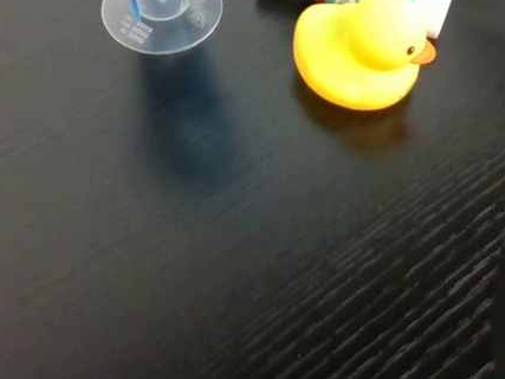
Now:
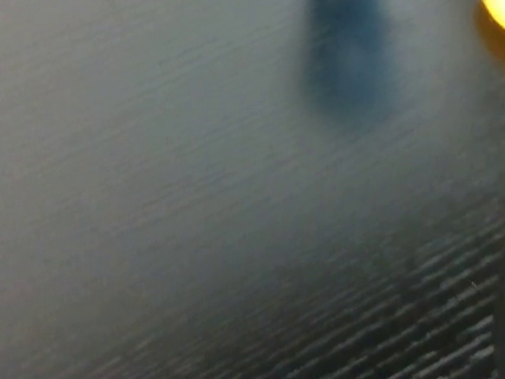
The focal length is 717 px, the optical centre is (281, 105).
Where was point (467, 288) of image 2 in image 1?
[293, 359]
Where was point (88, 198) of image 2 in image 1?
out of view
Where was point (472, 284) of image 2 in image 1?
[298, 357]
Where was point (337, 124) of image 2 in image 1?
[162, 204]
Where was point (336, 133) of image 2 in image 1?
[161, 213]
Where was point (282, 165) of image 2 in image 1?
[105, 253]
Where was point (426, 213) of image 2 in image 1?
[252, 287]
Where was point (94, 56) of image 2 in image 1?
out of view
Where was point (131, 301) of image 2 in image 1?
out of view
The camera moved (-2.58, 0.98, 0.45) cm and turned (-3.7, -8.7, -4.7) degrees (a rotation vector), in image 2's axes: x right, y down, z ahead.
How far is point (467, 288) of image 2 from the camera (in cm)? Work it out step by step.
Same point in image 1: (293, 359)
Lens distortion: small
Corrected for the turn = (293, 359) rotated by (3.7, 8.7, 4.7) degrees = (383, 315)
Disparity in x = 383 - 467 = -84 px
Pixels from centre = 383 - 281 = 102 px
Depth = (focal length · move right - pixels from centre · move ahead) / disparity = (717 · (-2.58) - 102 · 0.45) / (-84) = (-1849.86 - 45.9) / (-84) = -1895.76 / (-84) = 22.6 cm
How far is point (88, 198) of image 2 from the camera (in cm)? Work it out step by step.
Same point in image 1: out of view, so can't triangulate
Depth by eye ≈ 25.4 cm
